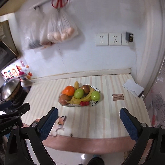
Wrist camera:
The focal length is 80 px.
the brown label near <118, 97> distance from viewpoint	45.8 cm
the spot at <32, 83> distance from viewpoint	77.7 cm
the folded white paper near <133, 87> distance from viewpoint	46.0 cm
the white oval plate near <95, 103> distance from viewpoint	46.1 cm
the spot at <126, 133> distance from viewpoint	28.4 cm
the spot at <62, 121> distance from viewpoint	40.9 cm
extra camera distance the spot at <56, 88> compared to the spot at <76, 42>	14.6 cm
the folded white paper near <133, 87> to the white oval plate near <95, 103> dist	28.5 cm
